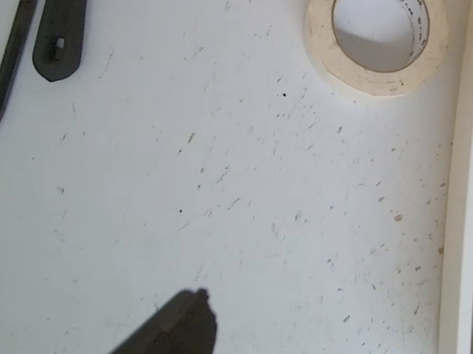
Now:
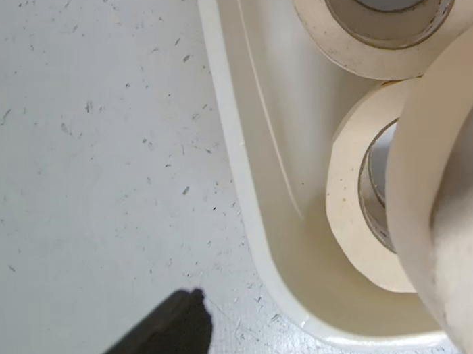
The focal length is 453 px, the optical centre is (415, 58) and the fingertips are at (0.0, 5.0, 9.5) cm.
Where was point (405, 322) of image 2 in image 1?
out of view
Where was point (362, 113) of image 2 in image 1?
out of view
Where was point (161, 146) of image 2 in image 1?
[340, 270]
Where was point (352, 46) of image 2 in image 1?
out of view
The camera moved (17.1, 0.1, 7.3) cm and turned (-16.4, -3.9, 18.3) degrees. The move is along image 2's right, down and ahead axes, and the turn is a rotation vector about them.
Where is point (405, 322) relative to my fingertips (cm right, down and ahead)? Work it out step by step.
Match in image 1: out of view, so can't triangulate
Depth by eye ≈ 25.1 cm
Right of the camera ≈ -0.5 cm
Down from the camera ≈ 13.7 cm
Offset = (right, down, depth) - fingertips = (-0.5, 13.7, 25.1) - (0.0, 5.0, 9.5) = (-0.5, 8.7, 15.6) cm
Would the fingertips close on that exact spot? no
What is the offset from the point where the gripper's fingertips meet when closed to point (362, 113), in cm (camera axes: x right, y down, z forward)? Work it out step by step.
Match in image 1: out of view, so can't triangulate
Depth by eye ≈ 25.6 cm
Right of the camera ≈ -3.0 cm
Down from the camera ≈ 2.9 cm
Offset = (right, down, depth) - fingertips = (-3.0, 2.9, 25.6) - (0.0, 5.0, 9.5) = (-3.0, -2.1, 16.1) cm
Would the fingertips close on that exact spot? no
